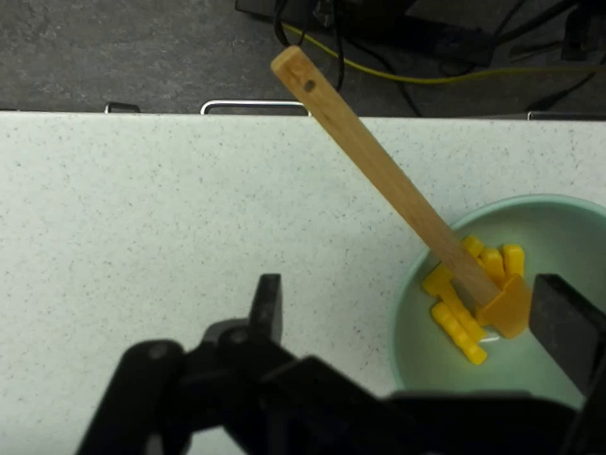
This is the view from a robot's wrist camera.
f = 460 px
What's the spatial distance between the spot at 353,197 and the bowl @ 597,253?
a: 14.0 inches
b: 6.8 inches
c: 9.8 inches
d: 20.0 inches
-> b: 6.8 inches
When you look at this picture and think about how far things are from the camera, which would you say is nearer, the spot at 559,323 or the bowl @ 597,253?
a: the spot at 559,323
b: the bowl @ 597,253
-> a: the spot at 559,323
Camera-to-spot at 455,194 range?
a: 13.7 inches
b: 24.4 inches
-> a: 13.7 inches
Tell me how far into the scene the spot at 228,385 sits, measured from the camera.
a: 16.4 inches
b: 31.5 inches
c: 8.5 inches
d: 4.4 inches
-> d: 4.4 inches
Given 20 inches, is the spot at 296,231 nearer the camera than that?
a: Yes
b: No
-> a: Yes
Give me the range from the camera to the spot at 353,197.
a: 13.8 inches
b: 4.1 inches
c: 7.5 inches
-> a: 13.8 inches
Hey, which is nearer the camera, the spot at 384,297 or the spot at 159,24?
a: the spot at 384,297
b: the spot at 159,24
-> a: the spot at 384,297
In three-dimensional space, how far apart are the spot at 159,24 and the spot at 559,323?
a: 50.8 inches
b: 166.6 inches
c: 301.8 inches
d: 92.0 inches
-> a: 50.8 inches
